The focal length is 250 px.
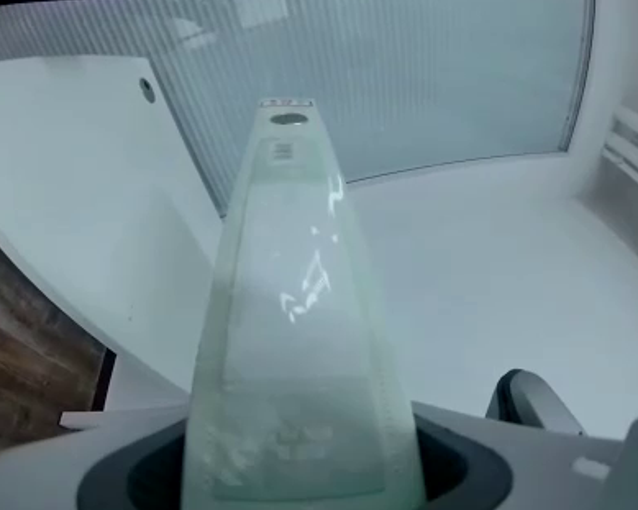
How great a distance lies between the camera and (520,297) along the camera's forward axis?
2.336ft

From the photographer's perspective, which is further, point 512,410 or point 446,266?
point 446,266

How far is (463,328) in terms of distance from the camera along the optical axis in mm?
674

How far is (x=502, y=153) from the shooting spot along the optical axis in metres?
0.859

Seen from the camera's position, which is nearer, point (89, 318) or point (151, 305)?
point (89, 318)

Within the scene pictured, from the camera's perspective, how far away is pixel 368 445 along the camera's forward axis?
0.065 metres

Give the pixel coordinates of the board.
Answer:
(291, 310)

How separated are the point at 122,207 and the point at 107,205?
1.28 inches

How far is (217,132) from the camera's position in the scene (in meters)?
0.646

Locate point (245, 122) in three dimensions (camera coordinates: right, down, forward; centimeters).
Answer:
(-20.2, -37.9, 64.8)

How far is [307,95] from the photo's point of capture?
636mm

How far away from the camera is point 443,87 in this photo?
0.669m

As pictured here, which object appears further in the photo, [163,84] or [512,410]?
[163,84]

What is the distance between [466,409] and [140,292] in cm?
76.4

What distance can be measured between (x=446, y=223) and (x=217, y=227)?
2.853ft

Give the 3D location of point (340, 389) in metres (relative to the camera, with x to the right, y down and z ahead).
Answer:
(0.008, 0.046, 0.077)

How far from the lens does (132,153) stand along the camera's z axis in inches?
14.50

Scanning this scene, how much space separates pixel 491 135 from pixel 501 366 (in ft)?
2.640
